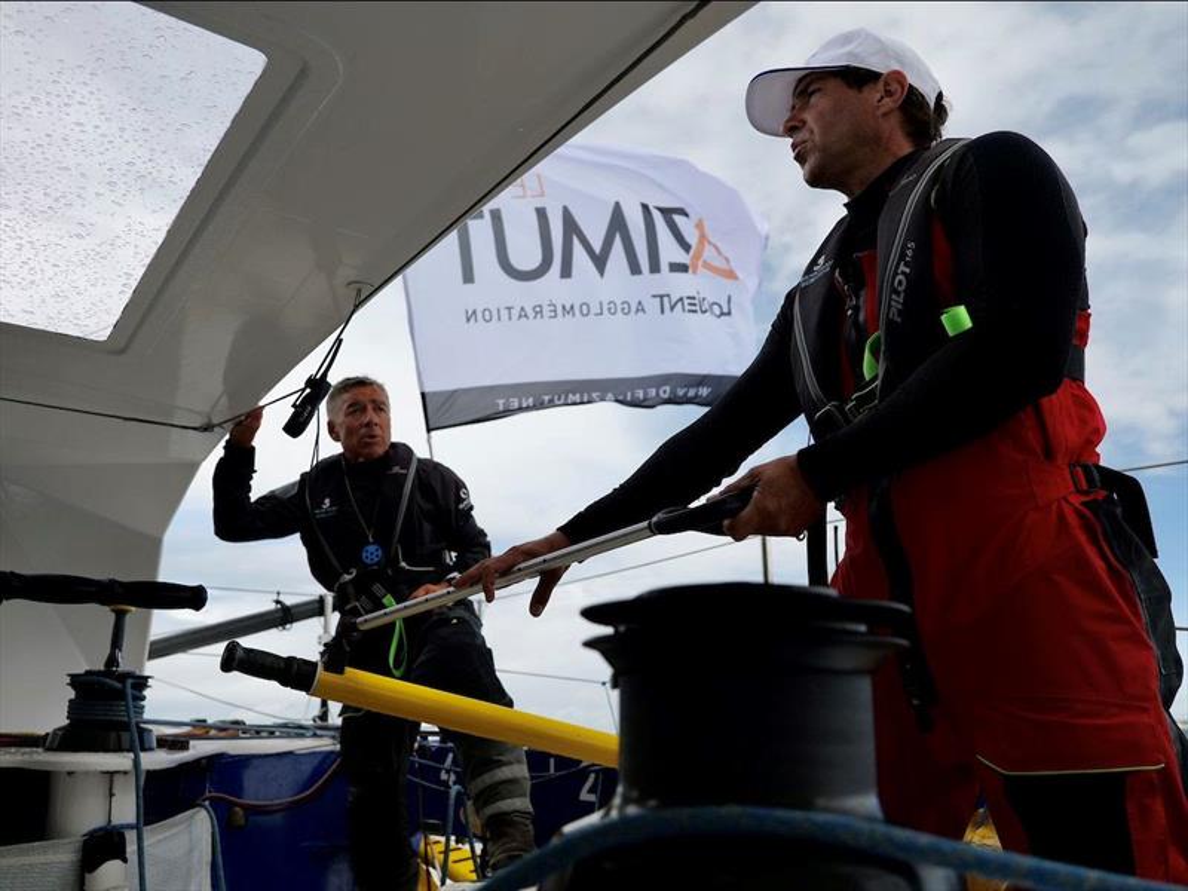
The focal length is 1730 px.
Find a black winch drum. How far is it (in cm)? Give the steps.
Pixel: (749, 694)
Edges: (615, 682), (870, 706)
Span in pixels = √((870 − 615)² + (706 − 682)²) = 256 px
Actual span ≈ 21.4 cm
Depth = focal length × actual span / span in pixels = 1730 × 21.4 / 256 = 144.6 cm
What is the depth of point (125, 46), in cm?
196.3
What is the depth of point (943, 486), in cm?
197.8
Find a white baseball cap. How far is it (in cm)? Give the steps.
Pixel: (835, 60)
Edges: (747, 98), (915, 52)
Span in pixels = √((915 − 747)² + (98 − 52)²) = 174 px
Actual span ≈ 23.9 cm
Depth = focal length × actual span / span in pixels = 1730 × 23.9 / 174 = 237.6 cm
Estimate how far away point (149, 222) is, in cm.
229.9
